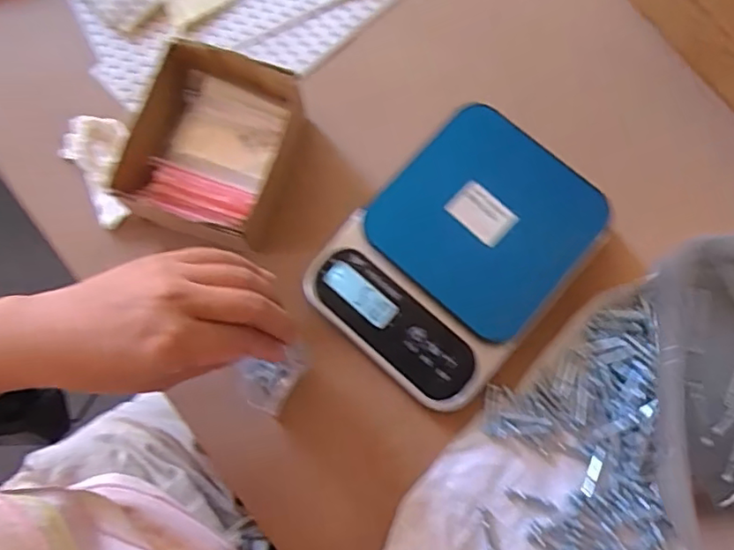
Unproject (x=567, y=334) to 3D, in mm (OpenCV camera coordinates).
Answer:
(146, 43, 422)

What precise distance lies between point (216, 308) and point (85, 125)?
239 mm

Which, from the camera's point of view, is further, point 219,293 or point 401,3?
point 401,3

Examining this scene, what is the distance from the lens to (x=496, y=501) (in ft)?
1.317

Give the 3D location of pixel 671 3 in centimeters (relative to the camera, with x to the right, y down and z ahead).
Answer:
(23.5, -20.9, 44.6)

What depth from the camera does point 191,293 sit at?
319mm

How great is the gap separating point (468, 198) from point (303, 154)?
0.139 m

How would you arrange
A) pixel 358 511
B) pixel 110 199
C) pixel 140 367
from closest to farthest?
pixel 140 367
pixel 358 511
pixel 110 199

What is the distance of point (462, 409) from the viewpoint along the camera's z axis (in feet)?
1.357

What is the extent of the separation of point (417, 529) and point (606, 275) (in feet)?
0.738

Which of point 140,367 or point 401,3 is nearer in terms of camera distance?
point 140,367

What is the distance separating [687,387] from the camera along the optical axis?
1.000 feet

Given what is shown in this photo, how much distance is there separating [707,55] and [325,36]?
0.307 metres

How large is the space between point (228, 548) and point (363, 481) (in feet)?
0.367

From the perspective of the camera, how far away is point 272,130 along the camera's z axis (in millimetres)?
448

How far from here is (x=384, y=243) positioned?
1.367ft

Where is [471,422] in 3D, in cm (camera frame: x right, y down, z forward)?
(7.4, 10.5, 41.4)

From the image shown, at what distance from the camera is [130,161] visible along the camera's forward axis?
17.05 inches

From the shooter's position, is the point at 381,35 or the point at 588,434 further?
the point at 381,35

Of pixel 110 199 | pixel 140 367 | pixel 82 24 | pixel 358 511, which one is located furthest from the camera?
pixel 82 24

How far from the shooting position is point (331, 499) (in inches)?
15.91

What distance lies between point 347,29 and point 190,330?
308 millimetres

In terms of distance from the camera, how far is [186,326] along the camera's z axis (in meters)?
0.312
